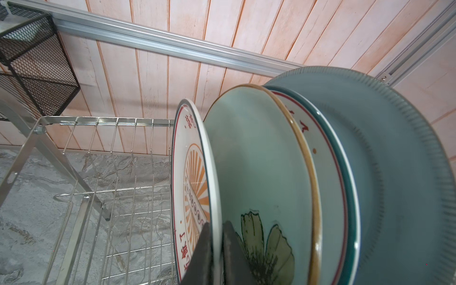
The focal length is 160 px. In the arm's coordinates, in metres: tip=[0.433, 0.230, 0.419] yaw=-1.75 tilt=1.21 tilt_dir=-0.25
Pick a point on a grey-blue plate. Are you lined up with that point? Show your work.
Grey-blue plate: pixel (395, 160)
Where the gripper would land if it went straight down: (215, 230)
Gap right in the image ≈ 0.103 m
Gap up in the image ≈ 0.030 m
Image right, in the arm's axes = (cos(yaw), sin(yaw)) = (cos(-1.75), sin(-1.75)) = (-0.178, -0.984)
Image up, in the arm's axes = (-sin(yaw), cos(yaw)) = (0.984, -0.178)
Move = gap right × image right + gap up × image up = 0.103 × (-0.178, -0.984) + 0.030 × (0.984, -0.178) = (0.011, -0.107) m
Goal = tip + move = (0.433, 0.230) + (0.011, -0.107) = (0.444, 0.123) m
Distance to move = √(0.011² + (-0.107)²) = 0.108 m
Lined up (within 0.02 m)? 0.108 ≥ 0.02, so no
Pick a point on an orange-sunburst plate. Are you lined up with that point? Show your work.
Orange-sunburst plate: pixel (195, 177)
Where the gripper would land if it went straight down: (215, 230)
Gap right in the image ≈ -0.012 m
Gap up in the image ≈ 0.056 m
Image right, in the arm's axes = (cos(yaw), sin(yaw)) = (cos(-1.75), sin(-1.75)) = (-0.178, -0.984)
Image up, in the arm's axes = (-sin(yaw), cos(yaw)) = (0.984, -0.178)
Move = gap right × image right + gap up × image up = -0.012 × (-0.178, -0.984) + 0.056 × (0.984, -0.178) = (0.057, 0.002) m
Goal = tip + move = (0.433, 0.230) + (0.057, 0.002) = (0.490, 0.232) m
Distance to move = √(0.057² + 0.002²) = 0.057 m
Lined up (within 0.02 m)? 0.057 ≥ 0.02, so no
